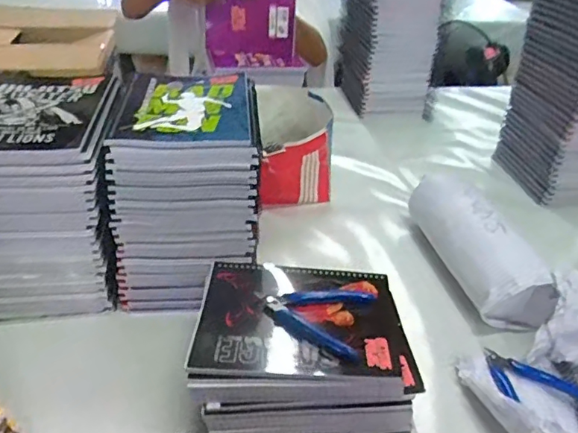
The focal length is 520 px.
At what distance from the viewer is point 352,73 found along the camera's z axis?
120.1cm

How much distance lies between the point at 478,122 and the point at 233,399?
930 mm

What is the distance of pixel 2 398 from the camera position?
546 mm

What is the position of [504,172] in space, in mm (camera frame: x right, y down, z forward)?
(402, -82, 946)

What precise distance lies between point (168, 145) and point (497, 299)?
41.3 cm

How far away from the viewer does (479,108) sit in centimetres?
119.1

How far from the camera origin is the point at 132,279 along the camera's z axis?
622mm

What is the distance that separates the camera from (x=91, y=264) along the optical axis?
1.953 feet

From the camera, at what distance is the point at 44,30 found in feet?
4.370

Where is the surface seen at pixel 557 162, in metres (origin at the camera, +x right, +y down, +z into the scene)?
(0.448, -0.091, 0.842)

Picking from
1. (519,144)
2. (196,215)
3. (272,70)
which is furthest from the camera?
(272,70)

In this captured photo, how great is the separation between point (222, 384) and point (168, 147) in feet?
0.790

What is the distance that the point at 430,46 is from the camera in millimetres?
1066

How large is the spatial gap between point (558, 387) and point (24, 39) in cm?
137.6

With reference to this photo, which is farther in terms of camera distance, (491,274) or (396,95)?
(396,95)

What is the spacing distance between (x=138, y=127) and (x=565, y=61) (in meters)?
0.657

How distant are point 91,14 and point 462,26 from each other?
46.53 inches

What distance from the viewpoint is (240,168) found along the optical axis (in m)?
0.550

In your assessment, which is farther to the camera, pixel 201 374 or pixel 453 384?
pixel 453 384

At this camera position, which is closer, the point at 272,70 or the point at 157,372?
the point at 157,372

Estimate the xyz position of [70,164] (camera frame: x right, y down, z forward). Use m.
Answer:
(-0.217, -0.052, 0.524)

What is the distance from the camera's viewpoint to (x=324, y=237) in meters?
0.803

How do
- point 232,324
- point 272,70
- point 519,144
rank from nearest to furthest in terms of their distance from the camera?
point 232,324, point 519,144, point 272,70
